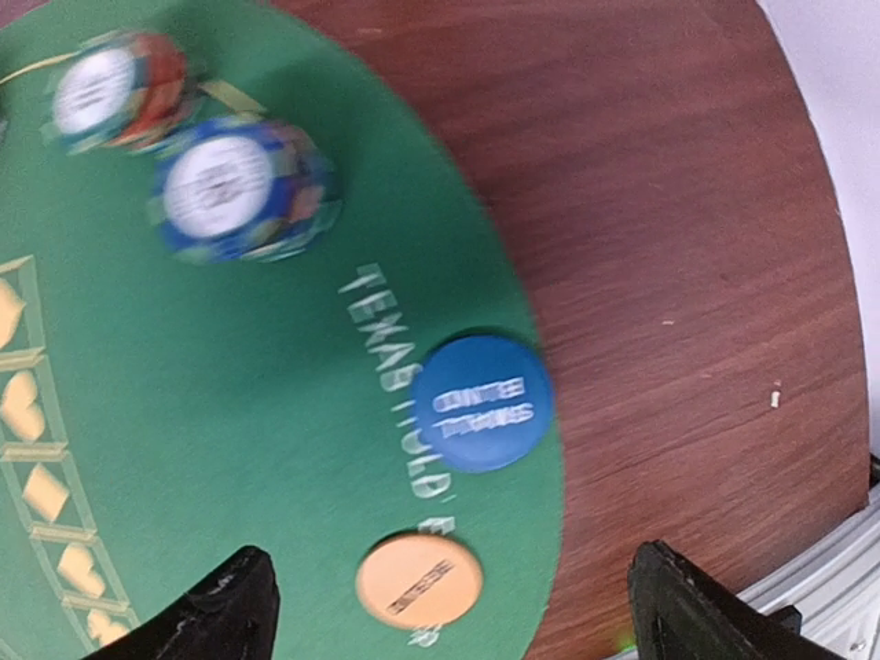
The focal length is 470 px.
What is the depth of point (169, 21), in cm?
13.6
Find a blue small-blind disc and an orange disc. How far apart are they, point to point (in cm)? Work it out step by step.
Blue small-blind disc: pixel (481, 391), depth ≈ 15.5 cm
Orange disc: pixel (420, 580), depth ≈ 16.7 cm
Offset across the image ≈ 8.3 cm
Depth offset = 16.7 - 15.5 = 1.2 cm
Straight-line distance = √(offset across the image² + depth offset²) = √(8.3² + 1.2²) = 8.4 cm
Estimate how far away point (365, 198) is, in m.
0.15
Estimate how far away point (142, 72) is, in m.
0.10
